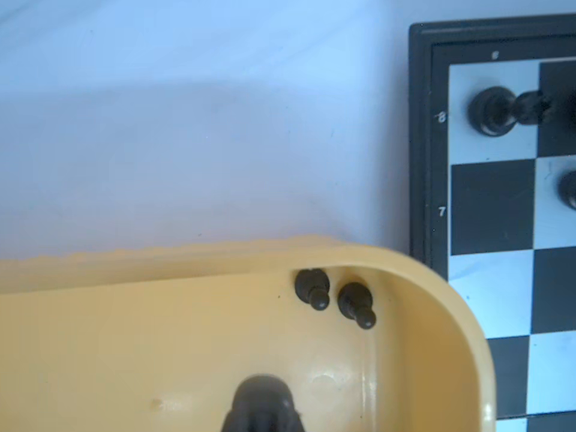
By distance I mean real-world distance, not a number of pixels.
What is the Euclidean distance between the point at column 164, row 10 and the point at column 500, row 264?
17.2 cm
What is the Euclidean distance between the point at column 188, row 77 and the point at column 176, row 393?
13.5 cm
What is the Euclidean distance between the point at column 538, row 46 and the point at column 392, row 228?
8.8 cm
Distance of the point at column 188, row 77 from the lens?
16.9 cm
